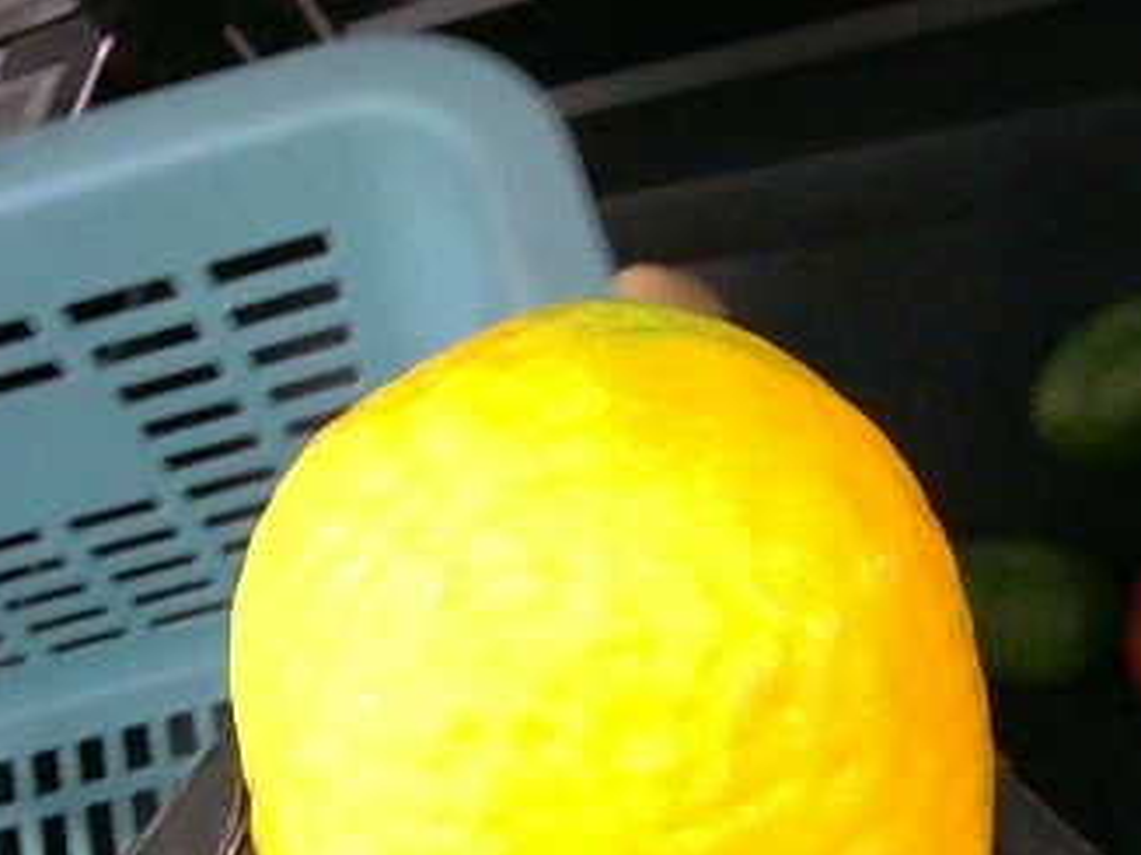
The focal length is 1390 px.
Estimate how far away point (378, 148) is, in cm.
26.4
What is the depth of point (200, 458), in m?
0.333
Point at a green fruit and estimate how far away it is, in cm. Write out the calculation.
Location: (1125, 382)
Edges: (1127, 298), (1127, 462)
Size in the image = 462 - 298 = 164 px
True size: about 6.8 cm
Depth = focal length * true size / size in the image = 1390 * 6.8 / 164 = 57.6 cm
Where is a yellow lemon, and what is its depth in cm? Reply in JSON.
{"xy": [605, 685], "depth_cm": 7.2}
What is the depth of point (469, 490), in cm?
7.7
